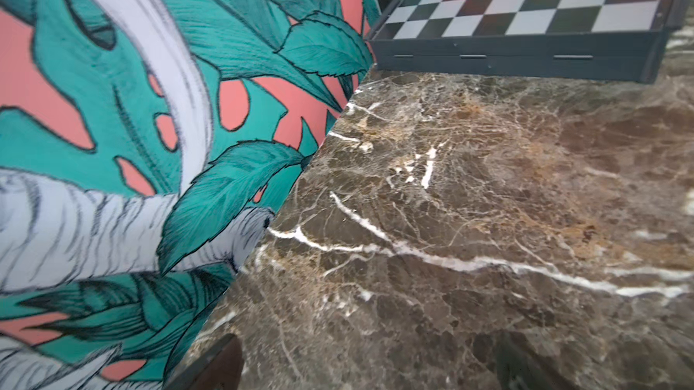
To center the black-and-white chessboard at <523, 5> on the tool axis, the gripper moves 5.2 inches right and 4.9 inches up.
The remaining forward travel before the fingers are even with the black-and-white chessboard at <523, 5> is 7.9 inches.
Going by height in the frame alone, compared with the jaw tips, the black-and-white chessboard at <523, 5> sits higher.
